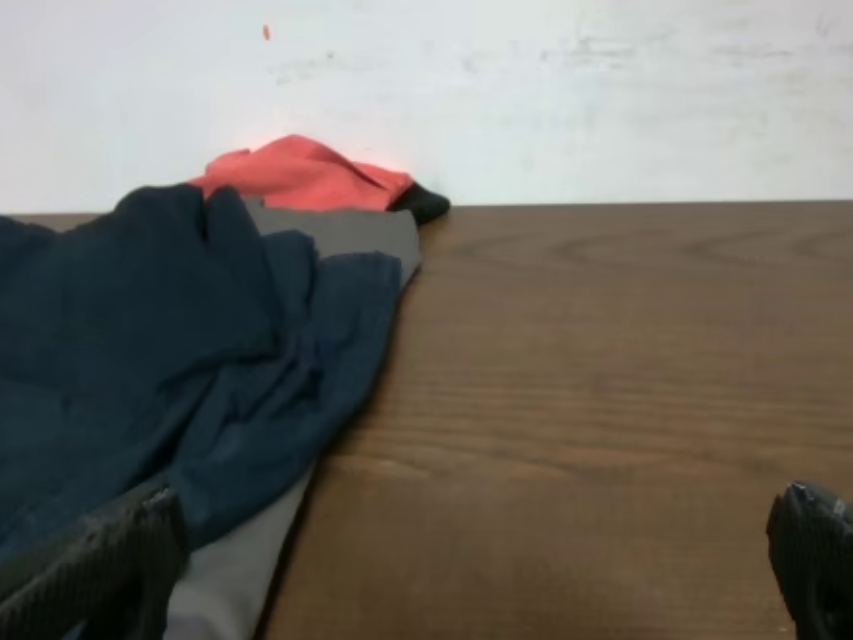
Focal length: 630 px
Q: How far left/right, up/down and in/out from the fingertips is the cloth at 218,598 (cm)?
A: 10.0 cm left, then 13.6 cm down, then 9.0 cm forward
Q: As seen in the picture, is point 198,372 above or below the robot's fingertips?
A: above
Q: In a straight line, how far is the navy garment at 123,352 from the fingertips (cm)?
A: 30.3 cm
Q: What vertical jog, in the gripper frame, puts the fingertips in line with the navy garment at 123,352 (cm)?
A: 10.1 cm down
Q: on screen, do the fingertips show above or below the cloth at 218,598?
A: above
